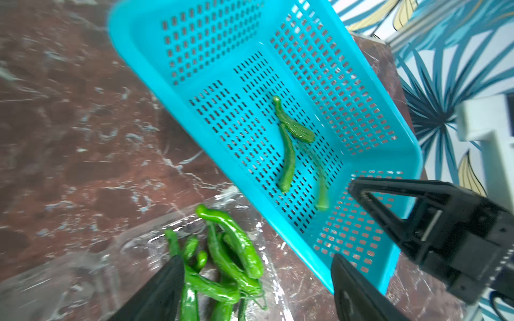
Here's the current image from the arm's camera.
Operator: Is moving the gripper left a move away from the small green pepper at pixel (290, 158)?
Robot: Yes
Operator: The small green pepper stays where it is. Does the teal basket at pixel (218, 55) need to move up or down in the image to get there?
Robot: down
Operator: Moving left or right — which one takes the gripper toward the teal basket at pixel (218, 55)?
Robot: left
